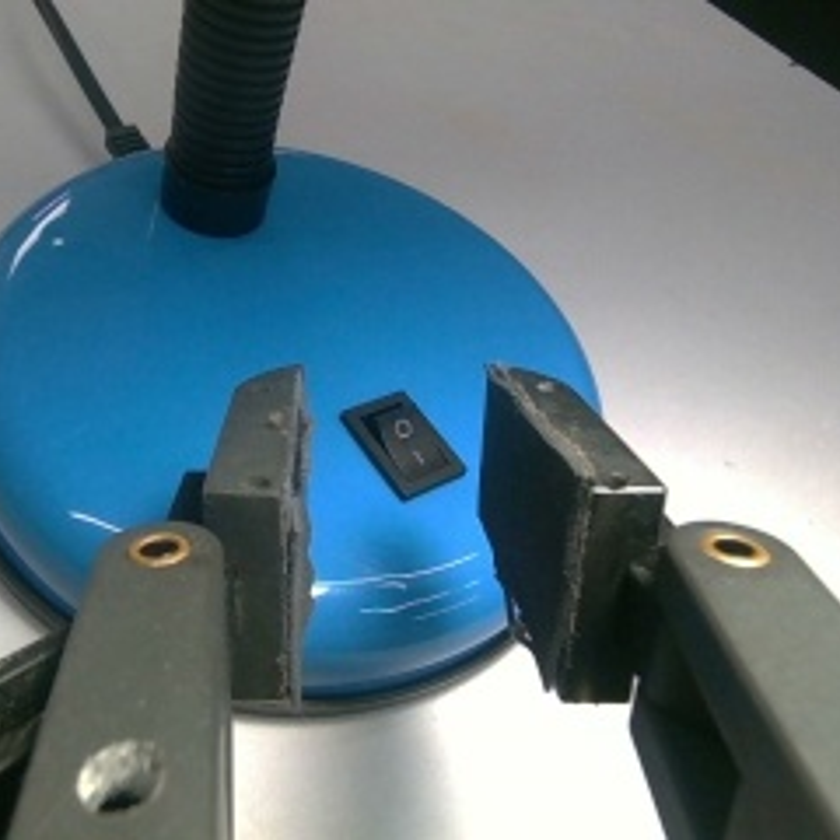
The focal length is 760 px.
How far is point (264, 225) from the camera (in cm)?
17.4
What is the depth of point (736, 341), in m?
0.23
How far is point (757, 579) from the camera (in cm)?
6.5
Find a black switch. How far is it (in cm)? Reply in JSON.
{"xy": [404, 446], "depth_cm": 13.9}
